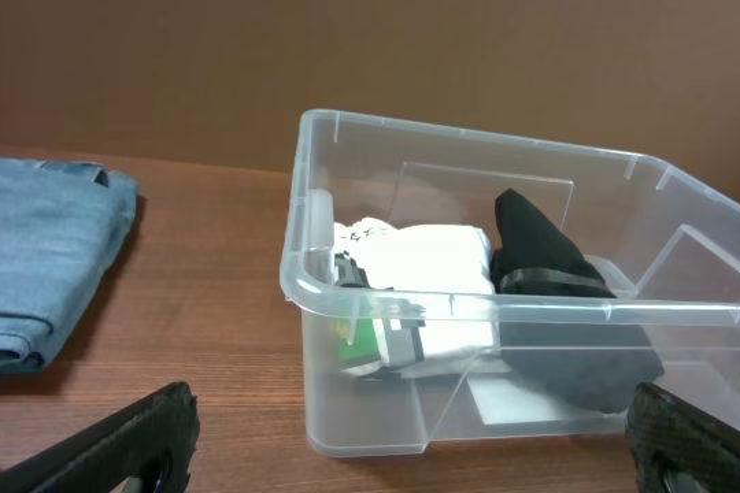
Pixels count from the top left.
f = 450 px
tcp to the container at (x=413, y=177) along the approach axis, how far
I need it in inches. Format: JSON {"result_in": 12.4}
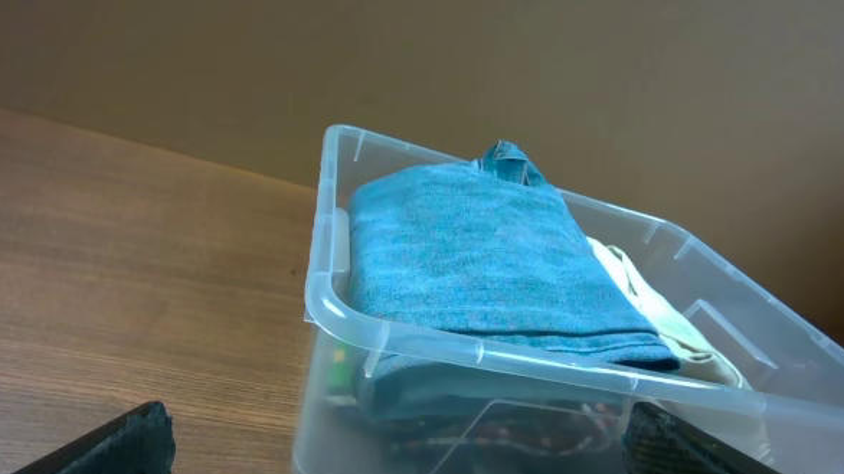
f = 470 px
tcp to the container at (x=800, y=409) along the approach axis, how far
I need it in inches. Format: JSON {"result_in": 4.4}
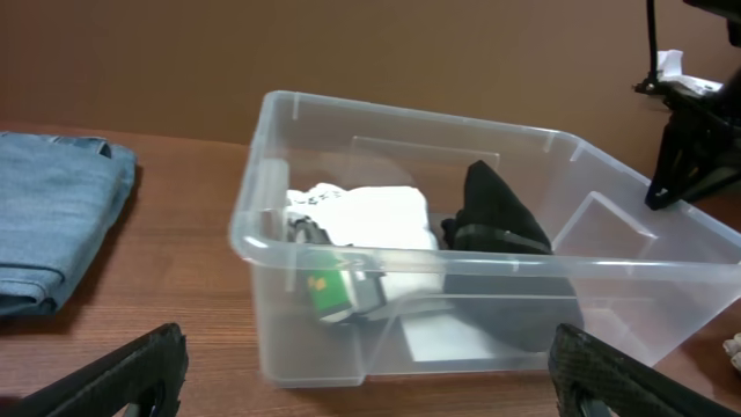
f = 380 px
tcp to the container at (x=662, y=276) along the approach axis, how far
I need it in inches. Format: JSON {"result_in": 4.5}
